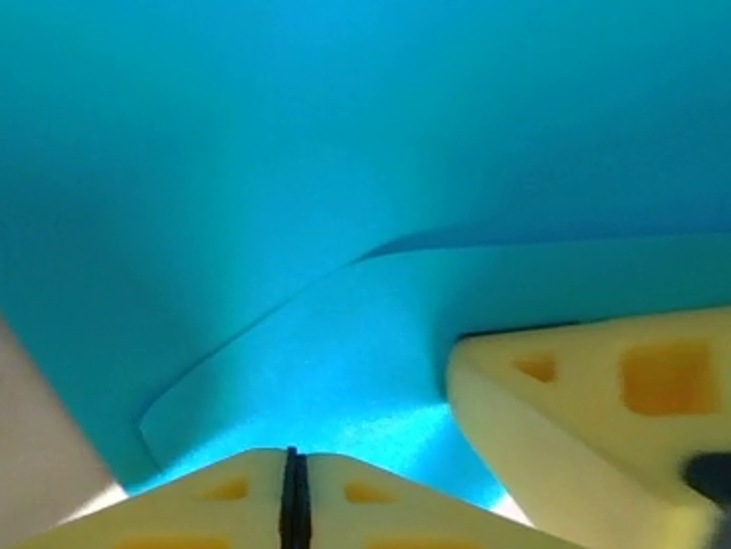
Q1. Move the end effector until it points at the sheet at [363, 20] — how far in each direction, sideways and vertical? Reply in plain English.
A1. Move 0.8 cm to the right and 5.1 cm up to align with the sheet at [363, 20].

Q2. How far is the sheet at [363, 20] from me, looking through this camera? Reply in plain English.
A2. Depth: 9.3 cm.

